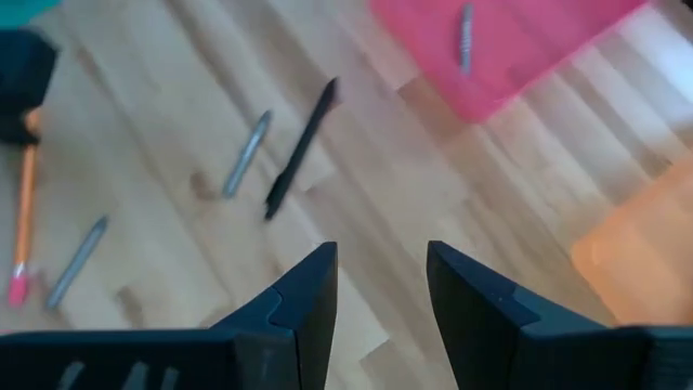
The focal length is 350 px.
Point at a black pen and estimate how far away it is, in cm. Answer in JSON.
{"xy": [283, 183], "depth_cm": 31.3}
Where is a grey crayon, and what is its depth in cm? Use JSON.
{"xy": [232, 184], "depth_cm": 31.6}
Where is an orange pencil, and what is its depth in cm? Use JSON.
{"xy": [25, 215], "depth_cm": 31.9}
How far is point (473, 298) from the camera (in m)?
0.075
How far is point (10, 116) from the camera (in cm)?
27.8
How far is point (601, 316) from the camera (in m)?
0.287
